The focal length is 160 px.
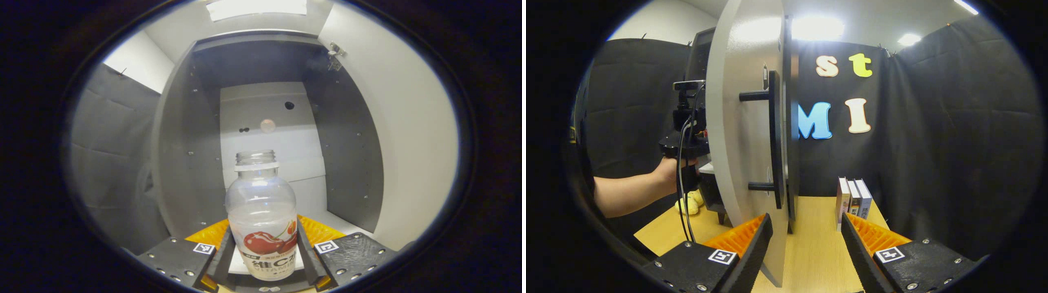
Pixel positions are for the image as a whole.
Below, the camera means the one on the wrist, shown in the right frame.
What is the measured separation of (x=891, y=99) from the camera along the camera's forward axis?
3.154ft

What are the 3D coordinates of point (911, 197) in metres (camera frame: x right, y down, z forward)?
(0.768, 0.372, 0.723)

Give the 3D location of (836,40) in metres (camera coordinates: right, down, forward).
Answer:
(0.419, -1.127, 1.106)

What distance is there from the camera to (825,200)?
31.50 inches

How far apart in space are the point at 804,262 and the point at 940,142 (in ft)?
3.06

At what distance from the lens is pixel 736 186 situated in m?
0.12

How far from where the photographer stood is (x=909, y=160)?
0.79m

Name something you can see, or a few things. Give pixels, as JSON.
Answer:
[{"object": "open cabinet door", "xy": [745, 161]}]

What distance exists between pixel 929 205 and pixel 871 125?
2.507ft

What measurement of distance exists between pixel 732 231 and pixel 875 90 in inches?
52.12

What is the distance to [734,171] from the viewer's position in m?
0.12

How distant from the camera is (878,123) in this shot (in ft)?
3.38

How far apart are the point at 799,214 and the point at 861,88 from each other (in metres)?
1.08

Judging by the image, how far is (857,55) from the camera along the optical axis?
1.07 metres

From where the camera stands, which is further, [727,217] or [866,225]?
[727,217]

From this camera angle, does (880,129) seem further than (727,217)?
Yes

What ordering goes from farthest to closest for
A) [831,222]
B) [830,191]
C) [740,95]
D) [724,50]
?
[830,191] > [831,222] > [740,95] > [724,50]

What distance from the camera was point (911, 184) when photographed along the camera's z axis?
0.74 metres
